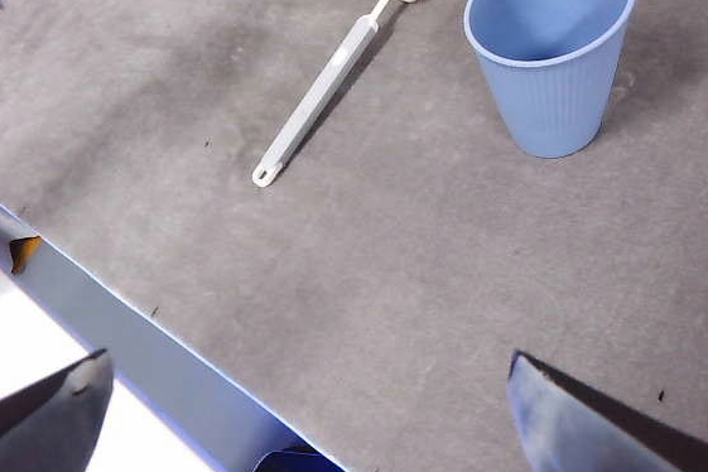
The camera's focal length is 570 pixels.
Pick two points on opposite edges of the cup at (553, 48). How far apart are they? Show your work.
Real span ≈ 8.4 cm
Edge pixels: (463, 26), (617, 65)
Span in pixels = √((617 − 463)² + (65 − 26)²) = 159 px
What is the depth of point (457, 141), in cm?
40.9
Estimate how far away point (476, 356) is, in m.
0.344
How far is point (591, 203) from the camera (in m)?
0.353
